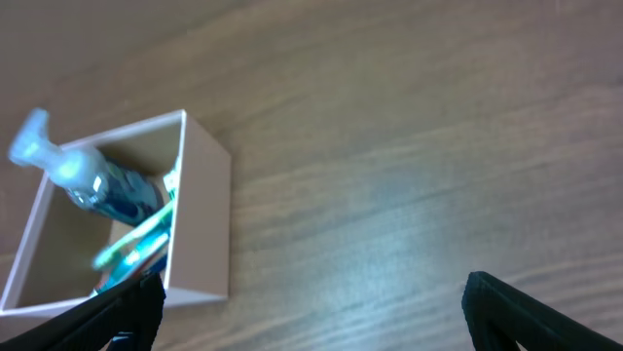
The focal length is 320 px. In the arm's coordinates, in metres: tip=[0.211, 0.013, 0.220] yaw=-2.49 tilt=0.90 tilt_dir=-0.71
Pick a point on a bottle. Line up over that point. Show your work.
Bottle: at (109, 189)
Going straight down, the gripper lands at: (373, 314)
Offset right in the image ~ -0.268 m
Offset up in the image ~ 0.122 m
Image right, in the arm's axes = (cos(yaw), sin(yaw)) = (cos(-2.49), sin(-2.49)) = (-0.795, -0.606)
Image up, in the arm's axes = (-sin(yaw), cos(yaw)) = (0.606, -0.795)
Move = offset right * image right + offset up * image up = -0.268 * (-0.795, -0.606) + 0.122 * (0.606, -0.795) = (0.287, 0.065) m
Goal = tip + move = (0.211, 0.013) + (0.287, 0.065) = (0.498, 0.078) m
Length of the move = sqrt(0.287**2 + 0.065**2) = 0.294 m
Lined up already (within 0.02 m)? 0.294 >= 0.02, so no
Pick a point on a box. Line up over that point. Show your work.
Box: at (68, 233)
Going straight down, the gripper lands at: (373, 314)
Offset right in the image ~ -0.349 m
Offset up in the image ~ 0.087 m
Image right, in the arm's axes = (cos(yaw), sin(yaw)) = (cos(-2.49), sin(-2.49)) = (-0.795, -0.606)
Image up, in the arm's axes = (-sin(yaw), cos(yaw)) = (0.606, -0.795)
Move = offset right * image right + offset up * image up = -0.349 * (-0.795, -0.606) + 0.087 * (0.606, -0.795) = (0.330, 0.142) m
Goal = tip + move = (0.211, 0.013) + (0.330, 0.142) = (0.541, 0.155) m
Length of the move = sqrt(0.330**2 + 0.142**2) = 0.359 m
Lined up already (within 0.02 m)? 0.359 >= 0.02, so no
